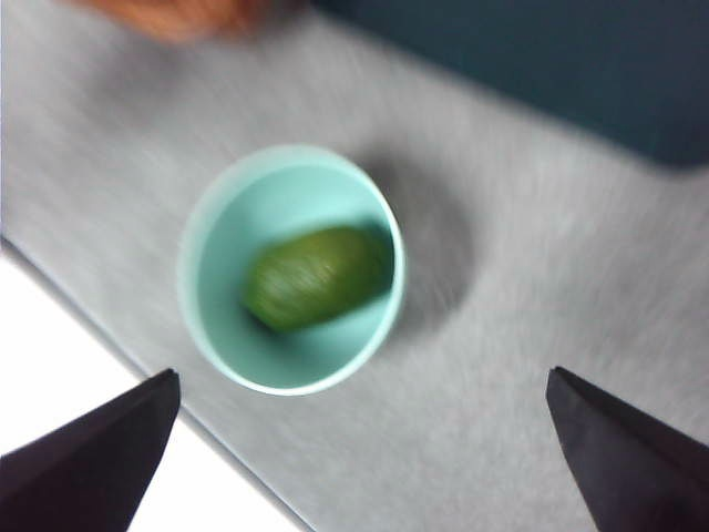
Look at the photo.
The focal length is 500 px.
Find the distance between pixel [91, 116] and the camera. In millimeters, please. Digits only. 390
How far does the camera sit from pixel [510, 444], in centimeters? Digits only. 24.8
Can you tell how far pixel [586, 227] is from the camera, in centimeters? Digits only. 25.0
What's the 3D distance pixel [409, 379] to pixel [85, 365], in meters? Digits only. 0.236
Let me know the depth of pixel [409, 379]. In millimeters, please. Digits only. 271
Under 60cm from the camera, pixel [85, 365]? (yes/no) yes
